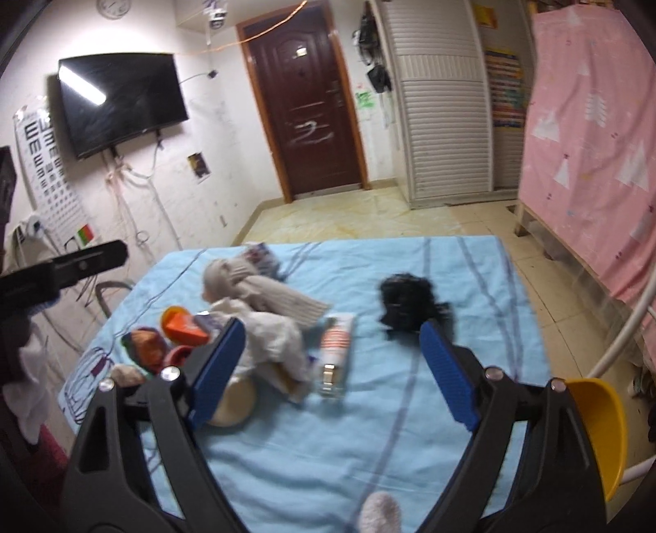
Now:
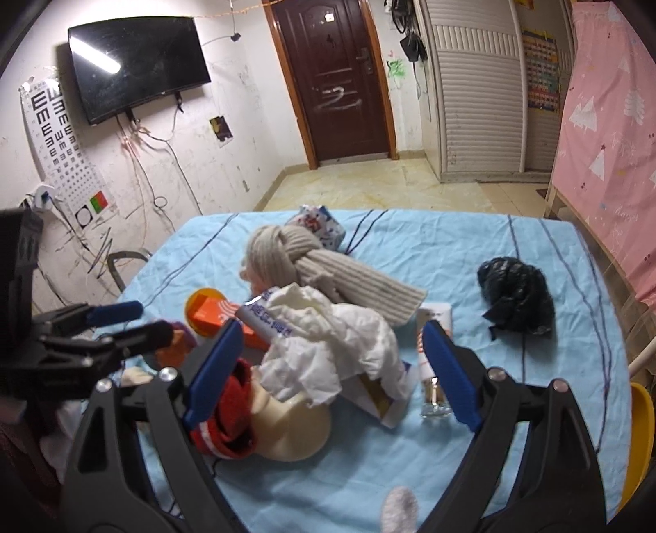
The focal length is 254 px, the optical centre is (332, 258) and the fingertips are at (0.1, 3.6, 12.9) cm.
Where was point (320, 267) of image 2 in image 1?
[252, 288]
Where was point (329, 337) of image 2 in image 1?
[247, 332]
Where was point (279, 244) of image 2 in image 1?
[223, 272]
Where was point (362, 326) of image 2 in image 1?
[269, 325]
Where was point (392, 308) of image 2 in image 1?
[301, 316]
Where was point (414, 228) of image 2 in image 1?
[338, 255]
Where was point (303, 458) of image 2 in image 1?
[234, 424]
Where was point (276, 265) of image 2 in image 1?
[221, 287]
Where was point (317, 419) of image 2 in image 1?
[243, 394]
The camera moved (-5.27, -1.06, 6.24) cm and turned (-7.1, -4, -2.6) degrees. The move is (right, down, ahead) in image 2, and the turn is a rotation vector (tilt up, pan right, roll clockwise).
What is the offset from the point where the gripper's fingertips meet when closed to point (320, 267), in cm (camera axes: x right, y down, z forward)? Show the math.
Same point in image 1: (252, 288)
Lens distortion: too large to triangulate
Estimated depth: about 17.8 cm
Right of the camera = (x - centre x) * depth / focal length = (320 - 332) * 17.8 / 254 = -0.8 cm
Down from the camera = (y - centre y) * depth / focal length = (267 - 258) * 17.8 / 254 = 0.6 cm
Offset = (right, down, depth) - fingertips = (-0.8, 0.6, 17.8) - (0.1, 3.6, 12.9) = (-0.9, -3.0, 4.9) cm
Is that point where the fingertips would close? no
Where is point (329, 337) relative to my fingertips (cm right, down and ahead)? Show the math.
Same point in image 1: (247, 332)
Lens distortion: too large to triangulate
Estimated depth: about 12.5 cm
Right of the camera = (x - centre x) * depth / focal length = (329 - 332) * 12.5 / 254 = -0.1 cm
Down from the camera = (y - centre y) * depth / focal length = (337 - 258) * 12.5 / 254 = 3.9 cm
Offset = (right, down, depth) - fingertips = (-0.1, 3.9, 12.5) - (0.1, 3.6, 12.9) = (-0.2, 0.3, -0.4) cm
Is that point where the fingertips would close? yes
